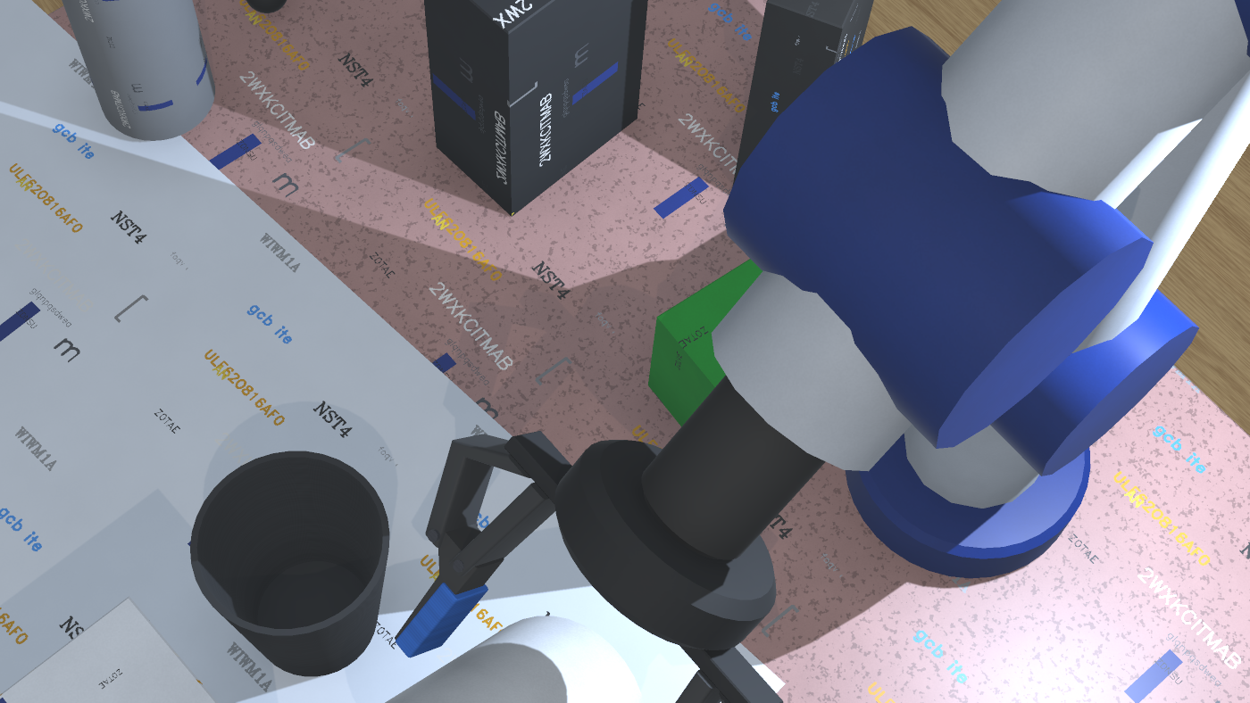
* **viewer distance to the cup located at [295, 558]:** 33.9 inches.
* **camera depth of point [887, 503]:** 34.0 inches.
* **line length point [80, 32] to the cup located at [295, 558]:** 11.4 inches.
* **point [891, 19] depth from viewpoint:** 81.5 inches.
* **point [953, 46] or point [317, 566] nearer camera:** Point [317, 566].
